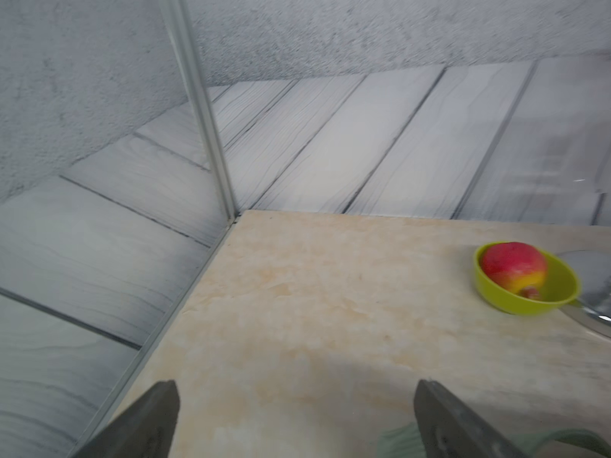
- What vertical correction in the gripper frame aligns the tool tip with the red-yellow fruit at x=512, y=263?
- 0.080 metres down
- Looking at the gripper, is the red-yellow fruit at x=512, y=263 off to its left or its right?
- right
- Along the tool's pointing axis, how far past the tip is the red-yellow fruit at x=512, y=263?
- approx. 0.213 metres
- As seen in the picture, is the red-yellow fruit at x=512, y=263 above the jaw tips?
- yes
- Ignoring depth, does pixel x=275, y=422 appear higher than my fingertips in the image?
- no
